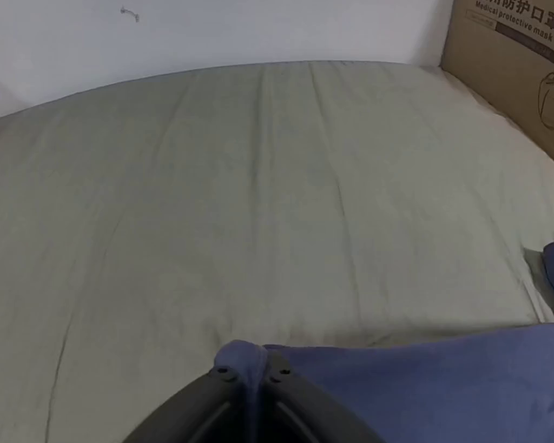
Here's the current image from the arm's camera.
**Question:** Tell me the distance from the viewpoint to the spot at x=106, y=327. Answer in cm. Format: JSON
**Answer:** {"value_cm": 25}

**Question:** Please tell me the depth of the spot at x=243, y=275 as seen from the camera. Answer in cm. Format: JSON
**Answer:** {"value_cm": 30}

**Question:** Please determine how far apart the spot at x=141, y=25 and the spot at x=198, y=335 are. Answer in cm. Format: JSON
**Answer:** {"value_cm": 72}

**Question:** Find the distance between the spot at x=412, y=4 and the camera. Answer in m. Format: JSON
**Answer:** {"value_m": 0.70}

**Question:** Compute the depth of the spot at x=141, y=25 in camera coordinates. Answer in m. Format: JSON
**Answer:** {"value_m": 0.60}

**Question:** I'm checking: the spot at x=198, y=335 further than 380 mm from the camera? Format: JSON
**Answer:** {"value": false}

